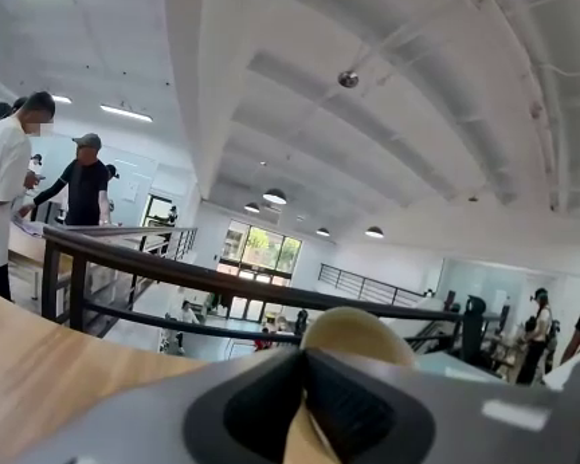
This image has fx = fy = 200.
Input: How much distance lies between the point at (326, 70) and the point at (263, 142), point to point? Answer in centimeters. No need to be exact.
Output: Looks like 267 cm.
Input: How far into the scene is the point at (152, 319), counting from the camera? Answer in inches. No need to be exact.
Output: 26 in.
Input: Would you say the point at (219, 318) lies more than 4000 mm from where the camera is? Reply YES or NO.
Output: YES.
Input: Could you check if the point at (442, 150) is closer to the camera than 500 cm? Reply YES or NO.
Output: YES.
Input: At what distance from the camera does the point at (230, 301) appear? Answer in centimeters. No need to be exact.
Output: 791 cm from the camera.
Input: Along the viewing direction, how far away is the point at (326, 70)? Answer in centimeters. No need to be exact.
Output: Around 267 cm.
